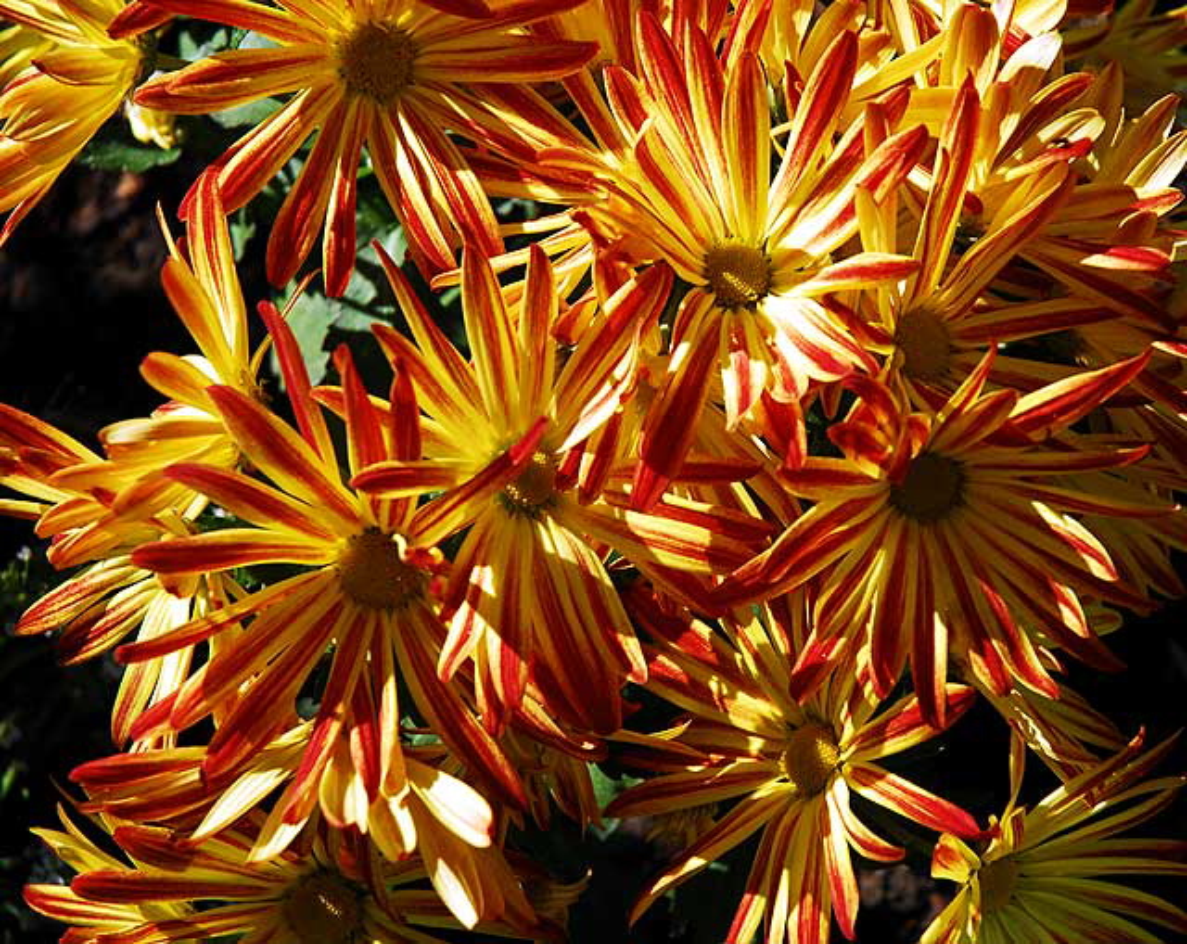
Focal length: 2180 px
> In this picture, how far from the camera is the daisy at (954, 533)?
around 348 millimetres
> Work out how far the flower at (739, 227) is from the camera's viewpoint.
around 342 millimetres
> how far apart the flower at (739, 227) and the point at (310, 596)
around 88 millimetres
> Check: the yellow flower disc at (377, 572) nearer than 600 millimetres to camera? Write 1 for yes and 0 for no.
1
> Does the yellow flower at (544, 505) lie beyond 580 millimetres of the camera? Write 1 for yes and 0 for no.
0
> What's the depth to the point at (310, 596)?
around 336 millimetres
